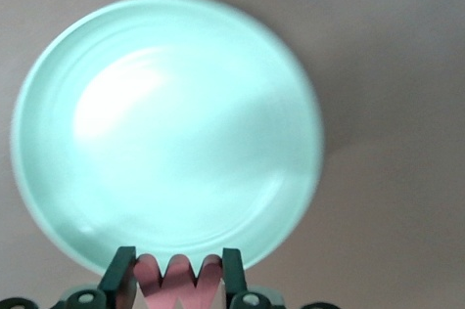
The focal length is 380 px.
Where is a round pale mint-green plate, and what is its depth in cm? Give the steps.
Location: (166, 125)
Endpoints: (12, 138), (321, 126)
Size in pixels = √((321 - 12)² + (138 - 126)²) = 309 px
True size ≈ 19.9 cm
Depth = focal length × true size / size in pixels = 380 × 19.9 / 309 = 24.5 cm
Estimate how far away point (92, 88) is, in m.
0.257
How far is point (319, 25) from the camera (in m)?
0.252
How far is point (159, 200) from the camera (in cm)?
27.8
